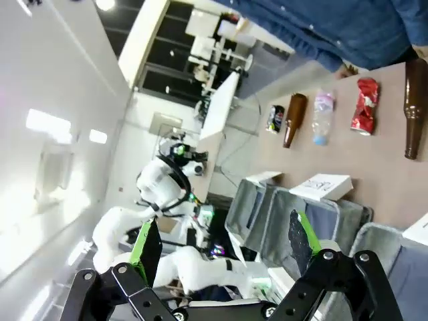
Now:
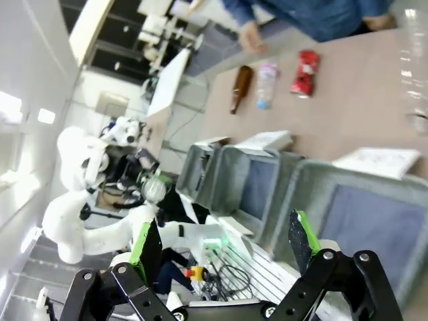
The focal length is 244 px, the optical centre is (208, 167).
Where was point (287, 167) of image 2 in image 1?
[348, 224]
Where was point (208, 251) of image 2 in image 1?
[256, 290]
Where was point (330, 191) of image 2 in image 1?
[392, 252]
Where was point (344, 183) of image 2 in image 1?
[408, 246]
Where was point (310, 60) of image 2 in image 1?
[370, 90]
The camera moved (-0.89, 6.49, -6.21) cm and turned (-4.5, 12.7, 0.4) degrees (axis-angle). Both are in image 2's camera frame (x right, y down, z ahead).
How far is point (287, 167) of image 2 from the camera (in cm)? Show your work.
Same point in image 1: (348, 224)
Lens distortion: too large to triangulate
Depth ≈ 47.9 cm
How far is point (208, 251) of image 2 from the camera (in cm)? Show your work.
Same point in image 1: (256, 290)
Lens distortion: too large to triangulate
Depth ≈ 95.8 cm
